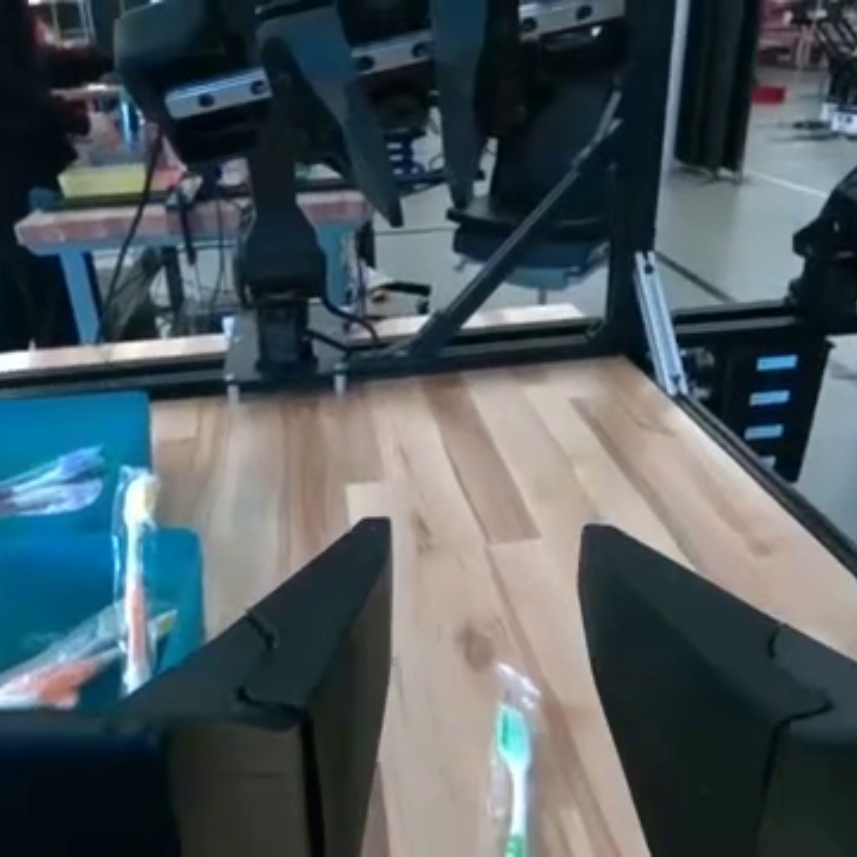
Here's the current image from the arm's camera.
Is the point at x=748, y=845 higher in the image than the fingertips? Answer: no
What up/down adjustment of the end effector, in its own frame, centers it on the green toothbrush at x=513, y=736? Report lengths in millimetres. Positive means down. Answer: 219
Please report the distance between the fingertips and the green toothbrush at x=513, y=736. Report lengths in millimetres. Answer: 309
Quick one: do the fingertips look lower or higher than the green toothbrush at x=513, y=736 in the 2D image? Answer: higher
